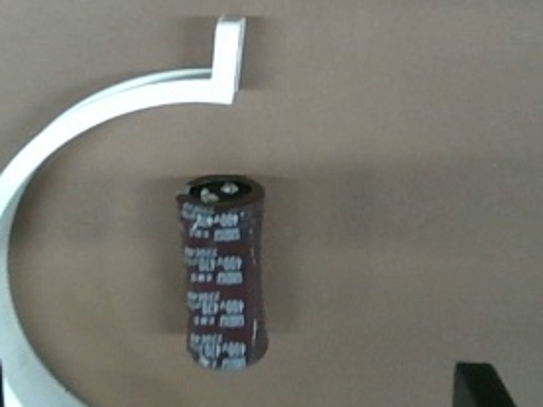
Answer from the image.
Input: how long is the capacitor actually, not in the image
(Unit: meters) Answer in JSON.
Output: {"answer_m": 0.066}
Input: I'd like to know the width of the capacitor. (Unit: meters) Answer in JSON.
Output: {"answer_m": 0.025}
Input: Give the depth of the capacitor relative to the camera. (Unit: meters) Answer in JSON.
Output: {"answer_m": 0.252}
